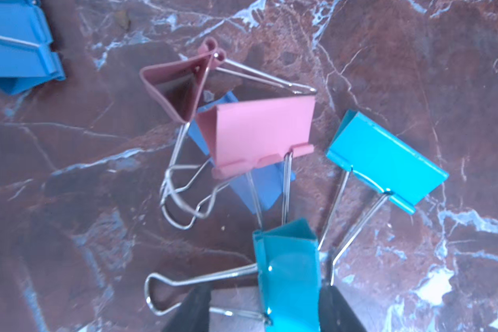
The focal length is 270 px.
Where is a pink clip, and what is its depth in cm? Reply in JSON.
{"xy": [250, 131], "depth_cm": 10.1}
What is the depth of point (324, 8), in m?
0.142
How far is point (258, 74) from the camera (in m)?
0.137
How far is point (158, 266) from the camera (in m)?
0.128
